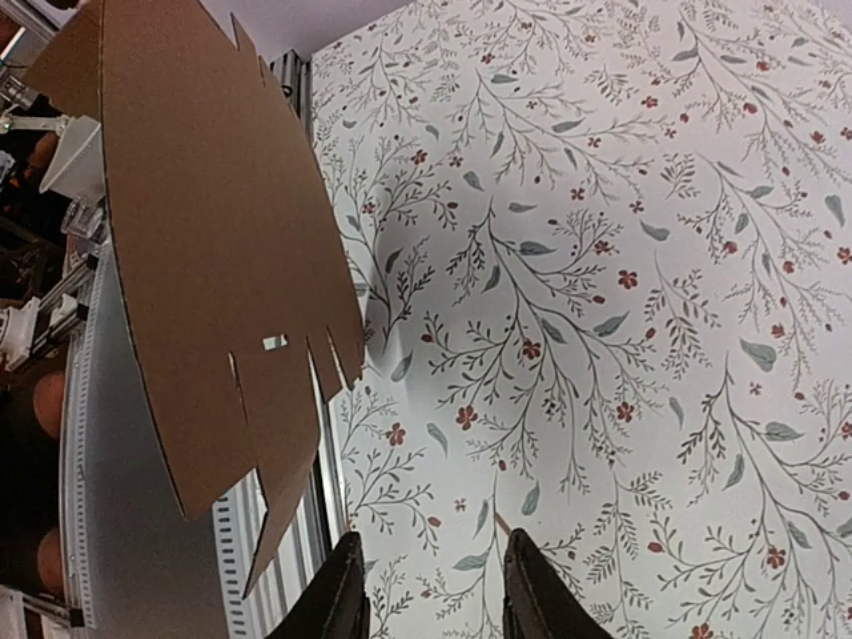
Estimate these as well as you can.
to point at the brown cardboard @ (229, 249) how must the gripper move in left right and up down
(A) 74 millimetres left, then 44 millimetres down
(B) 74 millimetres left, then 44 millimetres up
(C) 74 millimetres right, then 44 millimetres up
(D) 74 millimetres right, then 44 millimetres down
(B) 74 millimetres left, then 44 millimetres up

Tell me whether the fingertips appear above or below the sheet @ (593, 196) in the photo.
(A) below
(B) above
(A) below

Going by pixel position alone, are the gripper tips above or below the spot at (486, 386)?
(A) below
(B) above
(A) below

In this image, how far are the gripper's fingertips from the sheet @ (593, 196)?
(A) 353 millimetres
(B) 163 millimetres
(A) 353 millimetres

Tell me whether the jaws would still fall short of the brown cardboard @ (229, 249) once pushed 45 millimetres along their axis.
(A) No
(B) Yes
(B) Yes

